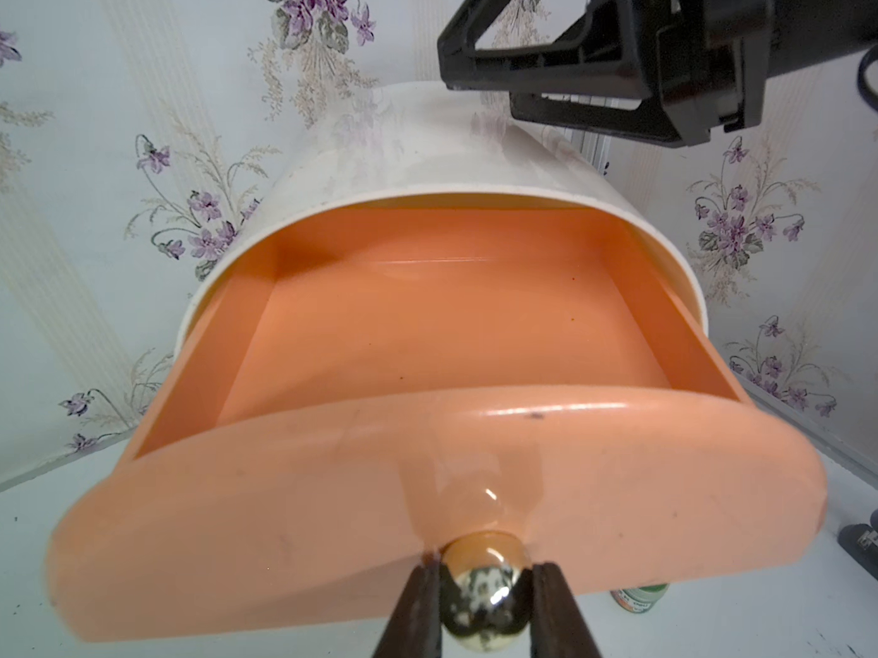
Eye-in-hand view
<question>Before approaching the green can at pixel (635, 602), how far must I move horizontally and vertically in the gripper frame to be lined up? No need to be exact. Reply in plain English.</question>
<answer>To line the gripper up with the green can at pixel (635, 602) in its own frame, it should move 4 inches to the right and 7 inches down.</answer>
